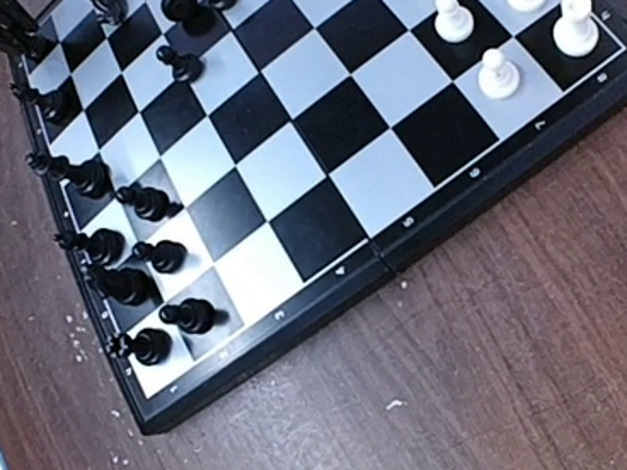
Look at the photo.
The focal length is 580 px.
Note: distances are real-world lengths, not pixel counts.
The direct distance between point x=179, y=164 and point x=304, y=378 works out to 11 cm.
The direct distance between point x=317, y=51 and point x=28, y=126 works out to 19 cm.
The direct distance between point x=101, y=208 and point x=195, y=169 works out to 6 cm.
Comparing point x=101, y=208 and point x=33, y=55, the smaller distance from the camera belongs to point x=101, y=208.
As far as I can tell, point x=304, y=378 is 24 cm from the camera.
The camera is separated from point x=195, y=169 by 26 cm.
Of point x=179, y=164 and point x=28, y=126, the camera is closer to point x=179, y=164.
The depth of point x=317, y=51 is 25 cm.
